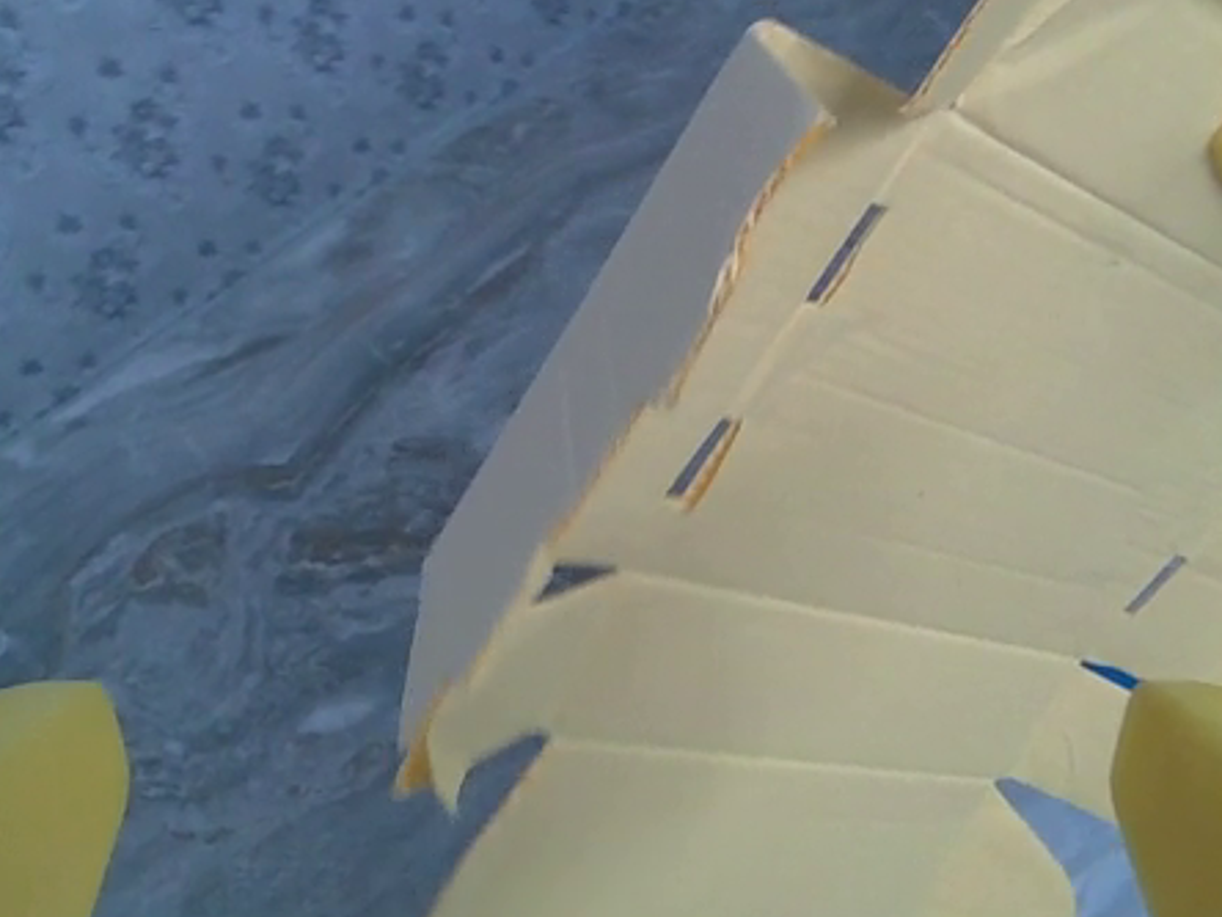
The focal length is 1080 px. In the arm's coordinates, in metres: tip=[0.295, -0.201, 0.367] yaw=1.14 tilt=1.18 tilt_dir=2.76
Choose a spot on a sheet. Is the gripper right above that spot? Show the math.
Sheet: pixel (917, 502)
Spot straight below the gripper: below the image
Offset right in the image: about 0.048 m
Offset up in the image: about 0.079 m
Image right, in the arm's axes = (cos(yaw), sin(yaw)) = (cos(1.14), sin(1.14)) = (0.418, 0.909)
Image up, in the arm's axes = (-sin(yaw), cos(yaw)) = (-0.909, 0.418)
Move = offset right * image right + offset up * image up = 0.048 * (0.418, 0.909) + 0.079 * (-0.909, 0.418) = (-0.052, 0.077) m
New position = tip + move = (0.295, -0.201) + (-0.052, 0.077) = (0.243, -0.124) m
Distance to move = sqrt((-0.052)^2 + 0.077^2) = 0.093 m
Lined up (within 0.02 m)? 0.093 >= 0.02, so no
